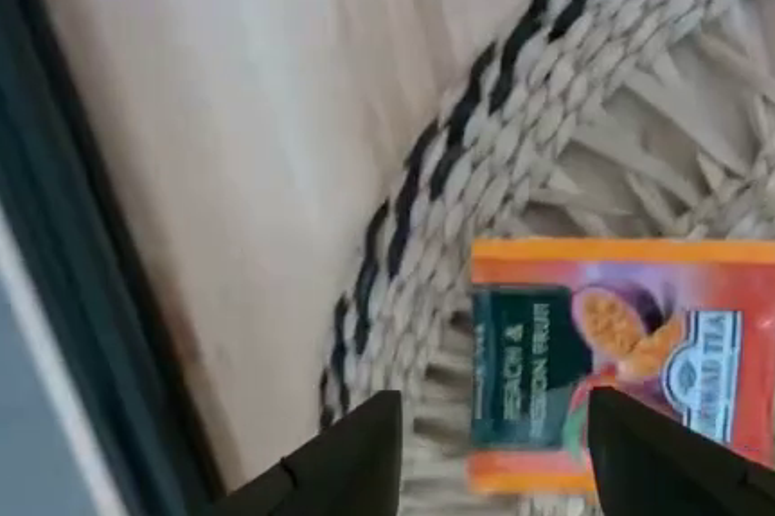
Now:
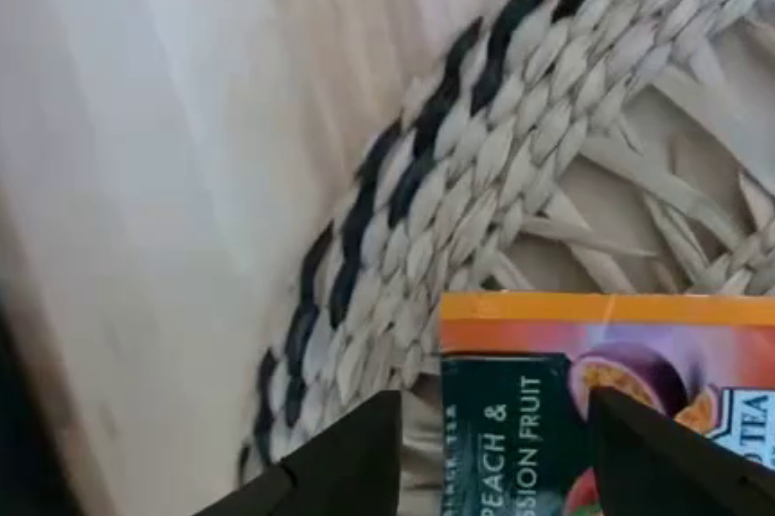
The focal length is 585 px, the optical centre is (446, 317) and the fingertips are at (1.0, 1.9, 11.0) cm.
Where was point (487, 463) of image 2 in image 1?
[508, 371]
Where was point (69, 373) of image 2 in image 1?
[193, 320]
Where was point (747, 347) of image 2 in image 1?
[708, 279]
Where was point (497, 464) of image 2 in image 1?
[516, 372]
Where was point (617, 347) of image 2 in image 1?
[608, 281]
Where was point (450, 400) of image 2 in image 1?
[479, 320]
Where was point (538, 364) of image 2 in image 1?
[547, 295]
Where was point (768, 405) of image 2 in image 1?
[725, 322]
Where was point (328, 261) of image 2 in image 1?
[385, 228]
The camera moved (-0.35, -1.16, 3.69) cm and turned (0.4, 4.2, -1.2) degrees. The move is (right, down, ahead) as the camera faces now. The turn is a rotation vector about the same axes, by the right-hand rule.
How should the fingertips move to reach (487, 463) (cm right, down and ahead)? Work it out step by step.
Same point in image 1: (508, 371)
Lens distortion: small
Corrected for the turn = (508, 371) rotated by (-0.4, -4.2, 1.2) degrees = (464, 376)
Shift in y = 376 - 463 = -87 px
Pixels from centre = 376 - 317 = 59 px
Depth = (focal length * move down - pixels from centre * move ahead) / shift = (585 * (-1.16) - 59 * 3.69) / (-87) = (-678.6 - 217.71) / (-87) = -896.31 / (-87) = 10.3 cm
Right of the camera = (x - centre x) * depth / focal length = (487 - 446) * 10.3 / 585 = 0.7 cm
Down from the camera = (y - centre y) * depth / focal length = (463 - 317) * 10.3 / 585 = 2.6 cm
Offset = (right, down, depth) - fingertips = (0.7, 2.6, 10.3) - (1.0, 1.9, 11.0) = (-0.3, 0.7, -0.7) cm
Between the fingers? yes
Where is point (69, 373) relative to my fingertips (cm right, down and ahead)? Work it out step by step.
Same point in image 1: (193, 320)
Lens distortion: small
Corrected for the turn = (193, 320) rotated by (-0.4, -4.2, 1.2) degrees = (140, 318)
Shift in x = 140 - 69 = 71 px
Pixels from centre = 140 - 446 = -306 px
Depth = (focal length * move right - pixels from centre * move ahead) / shift = (585 * (-0.35) - (-306) * 3.69) / 71 = (-204.75 - (-1129.14)) / 71 = 924.39 / 71 = 13.0 cm
Right of the camera = (x - centre x) * depth / focal length = (69 - 446) * 13.0 / 585 = -8.4 cm
Down from the camera = (y - centre y) * depth / focal length = (373 - 317) * 13.0 / 585 = 1.2 cm
Offset = (right, down, depth) - fingertips = (-8.4, 1.2, 13.0) - (1.0, 1.9, 11.0) = (-9.4, -0.7, 2.0) cm
Between the fingers? no
